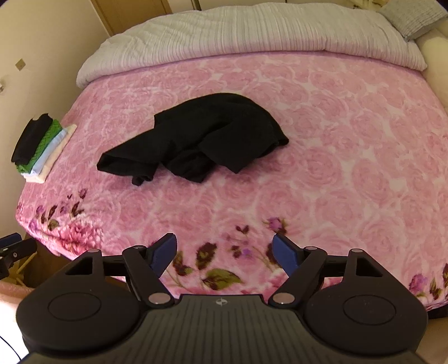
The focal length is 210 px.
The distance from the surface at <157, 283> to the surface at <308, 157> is 51.9 centimetres.
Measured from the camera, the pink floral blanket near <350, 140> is 51.1 centimetres away.
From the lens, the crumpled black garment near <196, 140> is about 52.6 centimetres away.
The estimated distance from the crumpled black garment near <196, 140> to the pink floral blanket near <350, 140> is 43.2 centimetres.
